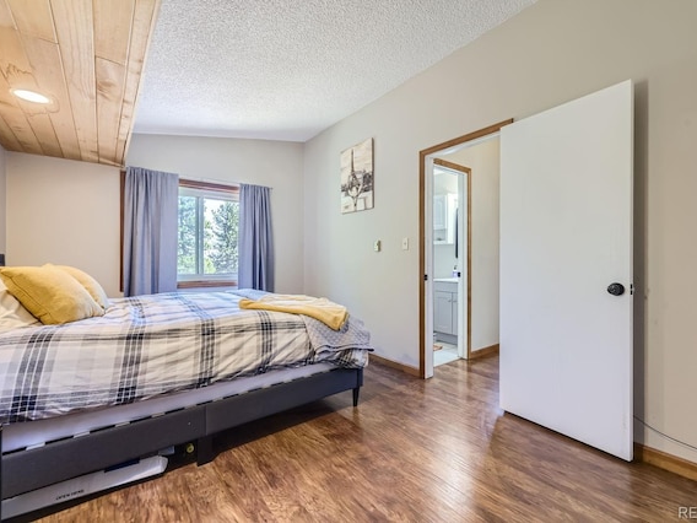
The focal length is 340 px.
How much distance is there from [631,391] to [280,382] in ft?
6.20

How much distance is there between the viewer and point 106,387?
4.95ft

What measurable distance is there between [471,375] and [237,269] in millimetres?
3046

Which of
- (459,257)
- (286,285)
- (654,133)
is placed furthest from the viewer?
(286,285)

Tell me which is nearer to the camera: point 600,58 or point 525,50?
point 600,58

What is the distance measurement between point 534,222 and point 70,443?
2614 mm

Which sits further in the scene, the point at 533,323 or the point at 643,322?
the point at 533,323

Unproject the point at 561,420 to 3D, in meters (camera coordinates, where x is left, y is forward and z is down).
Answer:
(-1.27, 1.94, 0.94)

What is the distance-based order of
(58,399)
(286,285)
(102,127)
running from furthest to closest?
(286,285)
(102,127)
(58,399)

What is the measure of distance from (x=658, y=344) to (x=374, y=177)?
2627 millimetres

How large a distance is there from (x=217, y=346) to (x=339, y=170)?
110 inches

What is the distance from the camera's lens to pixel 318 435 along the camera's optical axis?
6.69 feet

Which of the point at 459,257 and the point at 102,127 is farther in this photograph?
the point at 459,257

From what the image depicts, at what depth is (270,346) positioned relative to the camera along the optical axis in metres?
1.96

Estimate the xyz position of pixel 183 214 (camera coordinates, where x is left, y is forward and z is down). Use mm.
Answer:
(1951, 4109, -561)

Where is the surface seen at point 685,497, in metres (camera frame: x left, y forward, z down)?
(-1.48, 1.41, 1.03)

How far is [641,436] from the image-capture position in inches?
67.1

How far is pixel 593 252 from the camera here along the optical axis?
1805 mm

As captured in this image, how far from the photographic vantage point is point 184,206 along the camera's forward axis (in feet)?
13.5

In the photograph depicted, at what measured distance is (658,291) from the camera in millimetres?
1659

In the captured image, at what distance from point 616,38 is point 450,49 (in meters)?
1.16

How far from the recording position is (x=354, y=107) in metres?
3.61

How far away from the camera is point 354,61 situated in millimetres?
2677
